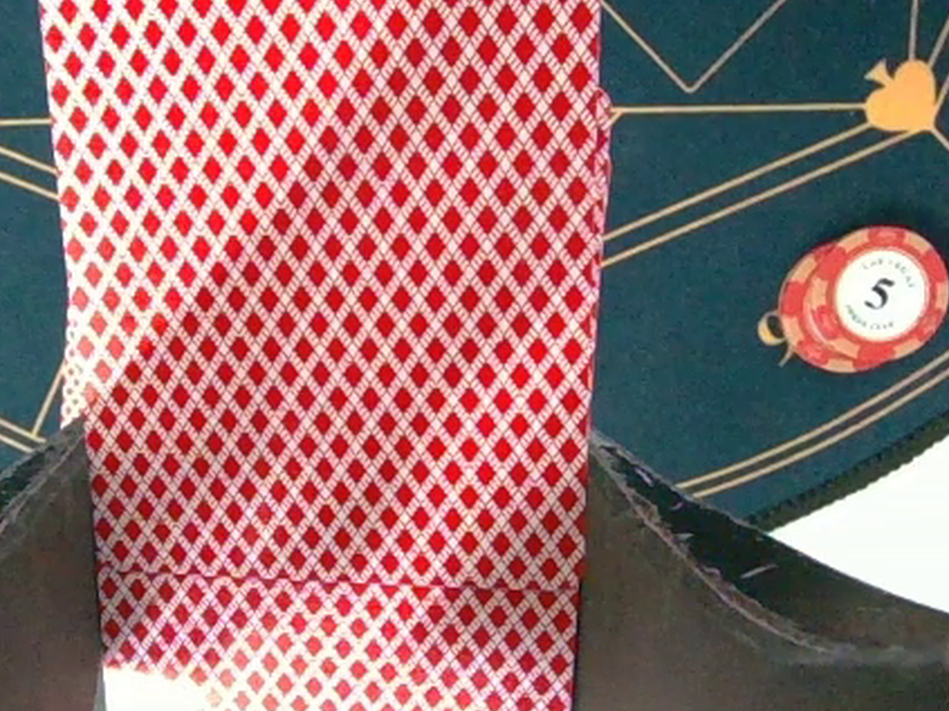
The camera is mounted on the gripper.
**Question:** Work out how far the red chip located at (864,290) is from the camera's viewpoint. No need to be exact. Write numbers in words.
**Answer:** twenty-eight centimetres

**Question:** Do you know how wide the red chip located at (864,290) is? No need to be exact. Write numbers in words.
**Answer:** five centimetres

